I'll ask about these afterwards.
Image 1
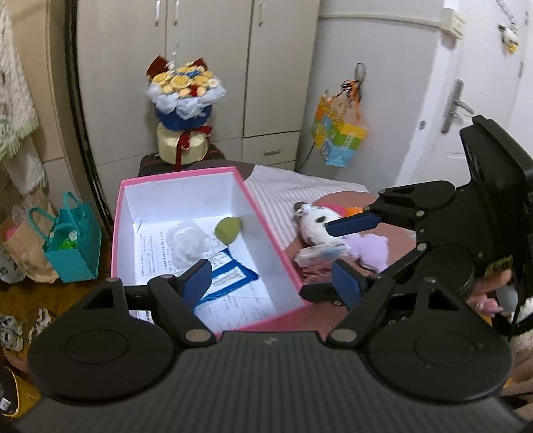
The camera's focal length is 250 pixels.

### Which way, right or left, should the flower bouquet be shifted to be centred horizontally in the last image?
right

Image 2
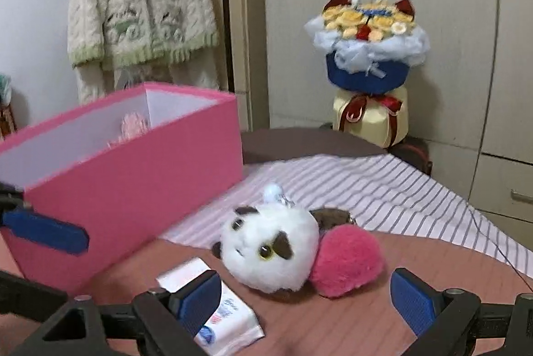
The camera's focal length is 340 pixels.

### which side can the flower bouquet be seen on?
right

